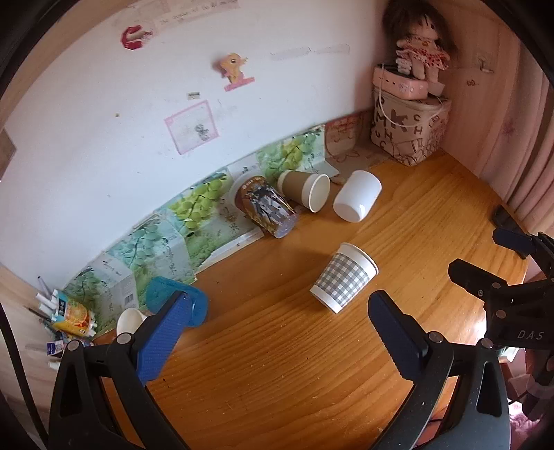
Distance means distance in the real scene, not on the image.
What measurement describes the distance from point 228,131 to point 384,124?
0.348m

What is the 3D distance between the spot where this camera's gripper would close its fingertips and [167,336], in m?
0.073

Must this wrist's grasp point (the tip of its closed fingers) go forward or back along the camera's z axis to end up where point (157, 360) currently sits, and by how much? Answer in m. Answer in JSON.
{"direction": "back", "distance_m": 0.062}

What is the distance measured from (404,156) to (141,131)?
0.530 m

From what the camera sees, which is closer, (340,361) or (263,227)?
(340,361)

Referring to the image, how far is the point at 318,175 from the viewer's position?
1.164 ft

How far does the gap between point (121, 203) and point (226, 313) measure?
26.1 cm

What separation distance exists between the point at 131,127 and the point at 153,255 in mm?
275

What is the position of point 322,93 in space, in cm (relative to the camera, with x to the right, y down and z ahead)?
(8.7, -26.5, 34.1)

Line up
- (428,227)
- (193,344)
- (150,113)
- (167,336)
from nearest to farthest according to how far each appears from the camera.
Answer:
(167,336) < (150,113) < (193,344) < (428,227)

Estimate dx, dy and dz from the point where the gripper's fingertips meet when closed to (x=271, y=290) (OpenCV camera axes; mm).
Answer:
(-9, 60, 200)

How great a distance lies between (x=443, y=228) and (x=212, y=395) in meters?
0.505

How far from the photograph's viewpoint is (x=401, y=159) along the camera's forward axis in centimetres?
42.8

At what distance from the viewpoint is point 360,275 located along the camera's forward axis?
26.1 cm

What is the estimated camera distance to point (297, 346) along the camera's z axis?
0.275 m

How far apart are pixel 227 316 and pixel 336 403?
0.217m

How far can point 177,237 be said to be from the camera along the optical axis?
16.06 inches

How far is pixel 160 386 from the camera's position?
25.6cm

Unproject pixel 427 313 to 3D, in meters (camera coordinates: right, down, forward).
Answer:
(0.236, 0.130, 0.255)

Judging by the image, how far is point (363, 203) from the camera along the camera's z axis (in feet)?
1.105

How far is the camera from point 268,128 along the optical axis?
1.145 feet

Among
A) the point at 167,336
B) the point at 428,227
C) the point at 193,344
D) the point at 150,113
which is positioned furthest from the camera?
the point at 428,227

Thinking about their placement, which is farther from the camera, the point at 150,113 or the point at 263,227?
the point at 263,227

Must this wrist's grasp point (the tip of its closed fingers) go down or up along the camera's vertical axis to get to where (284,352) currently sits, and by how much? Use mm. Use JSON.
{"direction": "down", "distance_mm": 141}

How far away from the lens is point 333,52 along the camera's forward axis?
0.914 feet

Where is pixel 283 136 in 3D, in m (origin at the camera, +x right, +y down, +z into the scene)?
(0.012, -0.180, 0.379)

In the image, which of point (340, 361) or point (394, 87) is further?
point (394, 87)
